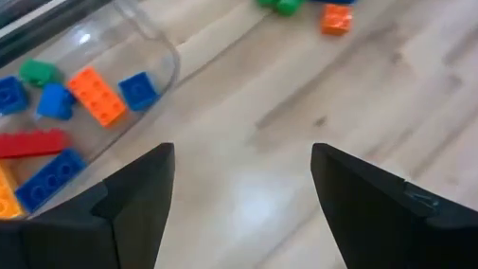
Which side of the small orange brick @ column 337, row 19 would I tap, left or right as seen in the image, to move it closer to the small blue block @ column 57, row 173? right
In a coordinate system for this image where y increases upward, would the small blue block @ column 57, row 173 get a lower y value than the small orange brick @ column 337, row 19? yes
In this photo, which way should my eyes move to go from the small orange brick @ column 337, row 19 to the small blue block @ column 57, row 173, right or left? left
